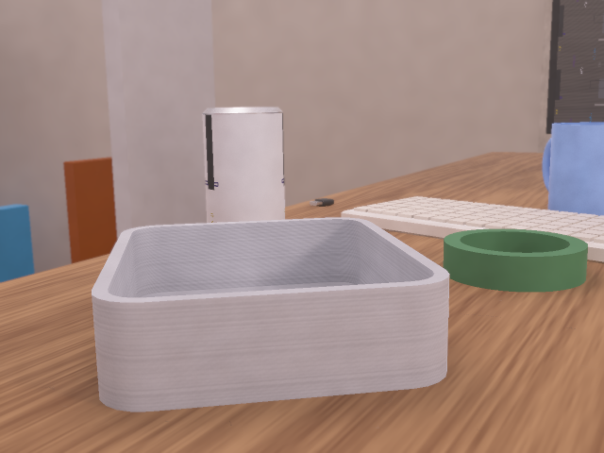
**Question:** Pick the nearer of the tray at (269, 325) and the can at (243, 163).
**Answer:** When the tray at (269, 325) and the can at (243, 163) are compared by distance to the camera, the closer is the tray.

**Question:** Depth-wise, the mug at (575, 168) or pixel (195, 109): which comes first?
**Answer:** When the mug at (575, 168) and pixel (195, 109) are compared by distance to the camera, the closer is the mug at (575, 168).

**Question:** How far are the mug at (575, 168) and the tray at (269, 325) from each other?
**Answer:** Taking depth into account, the mug at (575, 168) and the tray at (269, 325) are 476 millimeters apart.

